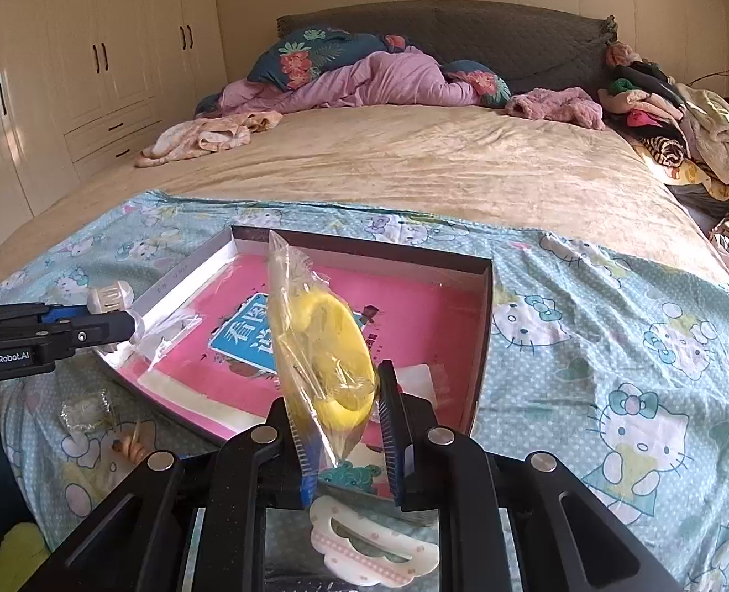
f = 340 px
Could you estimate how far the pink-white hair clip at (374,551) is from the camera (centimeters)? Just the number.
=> 13.9
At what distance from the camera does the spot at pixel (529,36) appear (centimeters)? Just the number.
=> 125.1
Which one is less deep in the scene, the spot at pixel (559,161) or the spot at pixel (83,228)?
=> spot at pixel (83,228)
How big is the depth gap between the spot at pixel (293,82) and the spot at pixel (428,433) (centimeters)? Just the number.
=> 112.7
